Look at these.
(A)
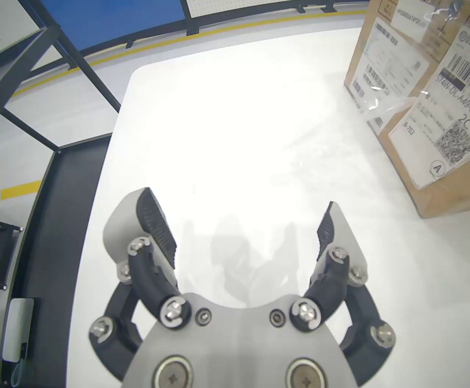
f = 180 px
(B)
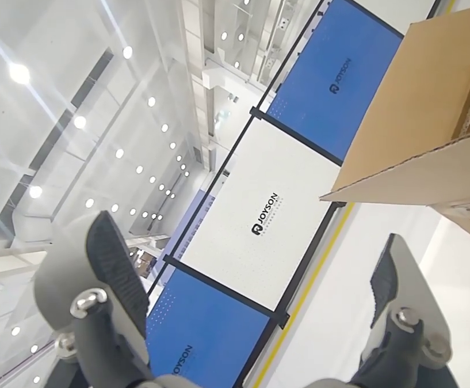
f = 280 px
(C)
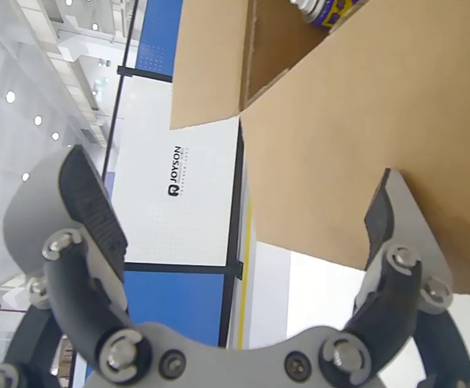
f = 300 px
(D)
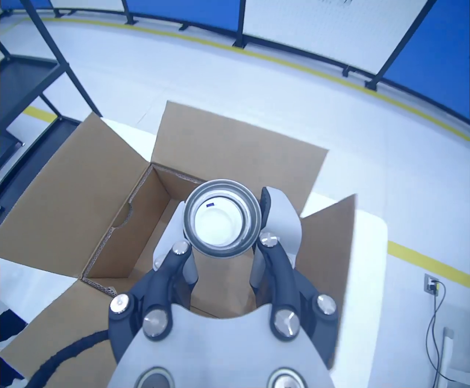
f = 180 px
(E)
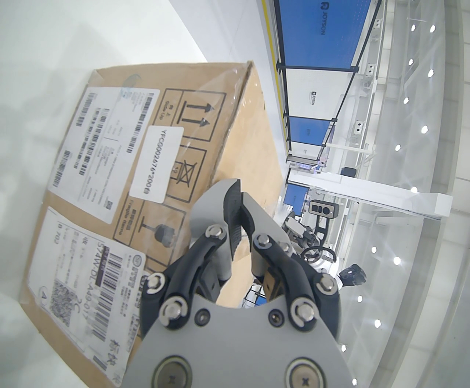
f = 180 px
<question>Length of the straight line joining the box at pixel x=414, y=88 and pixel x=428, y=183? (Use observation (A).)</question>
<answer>9.2 cm.</answer>
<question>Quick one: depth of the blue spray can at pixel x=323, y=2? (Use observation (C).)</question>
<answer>27.2 cm.</answer>
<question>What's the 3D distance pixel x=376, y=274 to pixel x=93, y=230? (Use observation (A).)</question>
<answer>34.2 cm.</answer>
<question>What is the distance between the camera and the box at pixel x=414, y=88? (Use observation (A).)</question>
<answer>15.0 cm.</answer>
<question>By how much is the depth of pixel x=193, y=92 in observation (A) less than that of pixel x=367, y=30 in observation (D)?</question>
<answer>104.4 cm.</answer>
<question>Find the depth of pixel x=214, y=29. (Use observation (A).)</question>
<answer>179.6 cm.</answer>
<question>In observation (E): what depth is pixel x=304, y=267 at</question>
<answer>7.8 cm.</answer>
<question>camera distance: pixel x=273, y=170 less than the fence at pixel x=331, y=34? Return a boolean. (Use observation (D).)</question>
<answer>True</answer>
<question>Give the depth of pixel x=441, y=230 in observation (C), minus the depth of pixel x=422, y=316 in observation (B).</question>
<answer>2.8 cm.</answer>
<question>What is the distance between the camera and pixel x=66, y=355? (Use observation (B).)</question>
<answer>6.9 cm.</answer>
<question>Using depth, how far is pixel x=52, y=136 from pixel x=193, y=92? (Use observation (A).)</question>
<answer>166.3 cm.</answer>
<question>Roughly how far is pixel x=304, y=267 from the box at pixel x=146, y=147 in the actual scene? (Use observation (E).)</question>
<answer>11.7 cm.</answer>
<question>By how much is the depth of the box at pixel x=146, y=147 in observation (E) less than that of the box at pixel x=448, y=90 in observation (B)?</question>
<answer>19.6 cm.</answer>
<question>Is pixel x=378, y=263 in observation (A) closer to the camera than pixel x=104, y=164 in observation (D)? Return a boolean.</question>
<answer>True</answer>
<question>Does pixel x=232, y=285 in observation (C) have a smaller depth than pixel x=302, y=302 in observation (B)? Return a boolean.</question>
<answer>False</answer>
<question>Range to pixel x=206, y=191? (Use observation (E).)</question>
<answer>10.0 cm.</answer>
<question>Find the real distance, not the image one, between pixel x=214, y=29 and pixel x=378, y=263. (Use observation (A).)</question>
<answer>249.3 cm.</answer>
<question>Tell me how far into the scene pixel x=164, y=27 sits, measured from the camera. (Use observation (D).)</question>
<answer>202.9 cm.</answer>
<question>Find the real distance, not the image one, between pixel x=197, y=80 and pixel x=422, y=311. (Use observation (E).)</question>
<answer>481.2 cm.</answer>
